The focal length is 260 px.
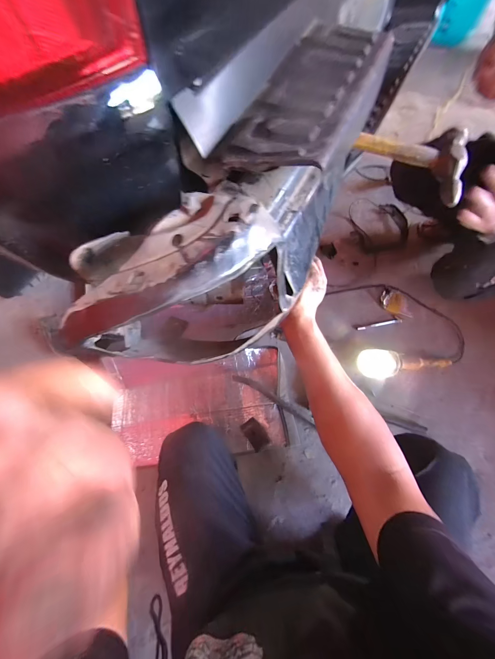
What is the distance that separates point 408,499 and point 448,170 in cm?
36.6

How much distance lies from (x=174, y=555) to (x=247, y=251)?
21.39 inches

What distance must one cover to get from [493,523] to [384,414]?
1.118ft

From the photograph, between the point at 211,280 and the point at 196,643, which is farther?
the point at 196,643

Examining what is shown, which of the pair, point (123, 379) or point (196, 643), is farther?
point (123, 379)

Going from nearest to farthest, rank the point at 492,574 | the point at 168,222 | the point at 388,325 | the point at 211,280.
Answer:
the point at 211,280, the point at 168,222, the point at 492,574, the point at 388,325

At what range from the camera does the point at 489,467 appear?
0.74 m

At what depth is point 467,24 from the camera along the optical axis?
141.6cm

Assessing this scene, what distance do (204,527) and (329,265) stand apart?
94.5cm

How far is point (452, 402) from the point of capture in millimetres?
792

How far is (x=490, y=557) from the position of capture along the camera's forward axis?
0.65m

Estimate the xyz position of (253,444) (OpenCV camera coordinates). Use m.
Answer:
(0.019, 0.352, 0.796)

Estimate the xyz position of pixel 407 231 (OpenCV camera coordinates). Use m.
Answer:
(0.664, -0.406, 1.079)

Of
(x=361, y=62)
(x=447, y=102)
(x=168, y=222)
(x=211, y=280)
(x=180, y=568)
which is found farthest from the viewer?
(x=447, y=102)

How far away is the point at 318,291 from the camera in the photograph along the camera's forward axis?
40.4cm

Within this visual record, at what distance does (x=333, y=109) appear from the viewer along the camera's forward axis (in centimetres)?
25.9

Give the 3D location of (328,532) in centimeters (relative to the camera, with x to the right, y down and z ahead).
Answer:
(15.3, 38.4, 49.1)

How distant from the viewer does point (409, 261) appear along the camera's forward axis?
1.04 m

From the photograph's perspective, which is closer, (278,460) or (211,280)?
(211,280)

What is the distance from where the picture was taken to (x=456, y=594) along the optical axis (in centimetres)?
21.7

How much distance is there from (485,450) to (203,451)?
0.81 metres

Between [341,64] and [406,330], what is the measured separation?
31.84 inches

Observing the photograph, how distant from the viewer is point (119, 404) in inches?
33.29
